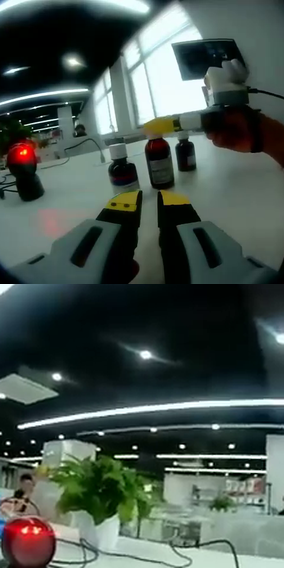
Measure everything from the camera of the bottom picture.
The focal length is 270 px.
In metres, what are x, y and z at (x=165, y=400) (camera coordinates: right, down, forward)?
(0.375, -0.425, 4.431)

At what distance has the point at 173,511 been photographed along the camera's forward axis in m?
4.281

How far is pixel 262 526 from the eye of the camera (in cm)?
98.2

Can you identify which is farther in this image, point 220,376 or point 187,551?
point 220,376

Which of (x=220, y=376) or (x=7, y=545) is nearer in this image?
(x=7, y=545)

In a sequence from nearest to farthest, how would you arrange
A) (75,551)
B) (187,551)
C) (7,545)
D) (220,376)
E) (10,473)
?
(7,545) → (75,551) → (187,551) → (220,376) → (10,473)

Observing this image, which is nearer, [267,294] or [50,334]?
[267,294]

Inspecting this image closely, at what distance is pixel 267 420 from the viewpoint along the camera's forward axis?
15.404ft

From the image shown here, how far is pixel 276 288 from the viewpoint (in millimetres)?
2171

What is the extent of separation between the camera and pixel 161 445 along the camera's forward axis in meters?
5.420

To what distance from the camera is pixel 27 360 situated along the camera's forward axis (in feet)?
11.871

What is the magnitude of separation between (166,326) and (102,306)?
742 mm

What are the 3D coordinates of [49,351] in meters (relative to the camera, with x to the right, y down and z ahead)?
(-1.227, -1.053, 3.455)

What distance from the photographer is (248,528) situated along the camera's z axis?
1.006 m

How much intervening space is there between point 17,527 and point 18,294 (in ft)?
9.552

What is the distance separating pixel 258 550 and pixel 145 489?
21.66 inches

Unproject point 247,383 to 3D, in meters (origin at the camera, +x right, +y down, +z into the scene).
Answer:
(1.500, -0.660, 3.702)

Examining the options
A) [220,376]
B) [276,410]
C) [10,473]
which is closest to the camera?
[220,376]

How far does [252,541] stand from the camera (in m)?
0.971

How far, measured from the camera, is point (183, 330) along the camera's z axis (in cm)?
297.1

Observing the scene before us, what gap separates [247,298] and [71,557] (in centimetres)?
269.7

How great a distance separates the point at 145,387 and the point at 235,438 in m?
2.251

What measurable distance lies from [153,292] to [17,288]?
4.582ft
